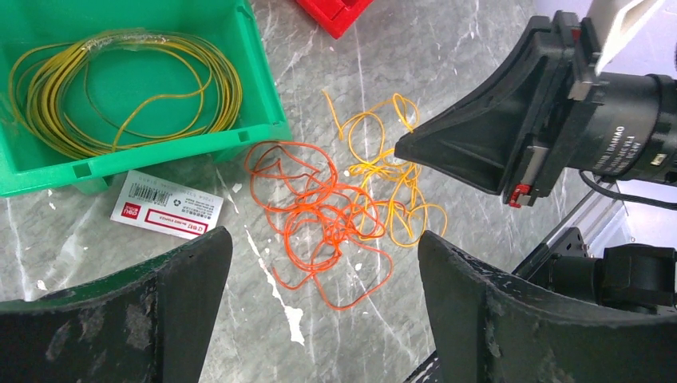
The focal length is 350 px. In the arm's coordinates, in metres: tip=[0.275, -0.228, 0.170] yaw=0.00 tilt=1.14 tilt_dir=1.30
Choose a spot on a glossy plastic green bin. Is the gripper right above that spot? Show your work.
Glossy plastic green bin: pixel (128, 77)
Spot straight below the gripper: (232, 242)
Gap right in the image ≈ -0.087 m
Gap up in the image ≈ 0.121 m
Image right, in the arm's axes = (cos(yaw), sin(yaw)) = (cos(0.00), sin(0.00)) = (1.000, 0.000)
Image up, in the arm's axes = (-sin(yaw), cos(yaw)) = (0.000, 1.000)
Move = gap right × image right + gap up × image up = -0.087 × (1.000, 0.000) + 0.121 × (0.000, 1.000) = (-0.087, 0.121) m
New position = tip + move = (0.275, -0.228) + (-0.087, 0.121) = (0.188, -0.107) m
Distance to move = √((-0.087)² + 0.121²) = 0.149 m
Lined up (within 0.02 m)? 0.149 ≥ 0.02, so no
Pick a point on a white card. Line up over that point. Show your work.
White card: pixel (160, 207)
Spot straight below the gripper: (232, 242)
Gap right in the image ≈ -0.056 m
Gap up in the image ≈ 0.024 m
Image right, in the arm's axes = (cos(yaw), sin(yaw)) = (cos(0.00), sin(0.00)) = (1.000, 0.000)
Image up, in the arm's axes = (-sin(yaw), cos(yaw)) = (0.000, 1.000)
Move = gap right × image right + gap up × image up = -0.056 × (1.000, 0.000) + 0.024 × (0.000, 1.000) = (-0.056, 0.024) m
New position = tip + move = (0.275, -0.228) + (-0.056, 0.024) = (0.219, -0.204) m
Distance to move = √((-0.056)² + 0.024²) = 0.061 m
Lined up before the move (within 0.02 m)? 0.061 ≥ 0.02, so no
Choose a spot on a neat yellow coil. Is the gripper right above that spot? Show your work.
Neat yellow coil: pixel (36, 97)
Spot straight below the gripper: (232, 242)
Gap right in the image ≈ -0.134 m
Gap up in the image ≈ 0.087 m
Image right, in the arm's axes = (cos(yaw), sin(yaw)) = (cos(0.00), sin(0.00)) = (1.000, 0.000)
Image up, in the arm's axes = (-sin(yaw), cos(yaw)) = (0.000, 1.000)
Move = gap right × image right + gap up × image up = -0.134 × (1.000, 0.000) + 0.087 × (0.000, 1.000) = (-0.134, 0.087) m
New position = tip + move = (0.275, -0.228) + (-0.134, 0.087) = (0.141, -0.141) m
Distance to move = √((-0.134)² + 0.087²) = 0.160 m
Lined up (within 0.02 m)? 0.160 ≥ 0.02, so no
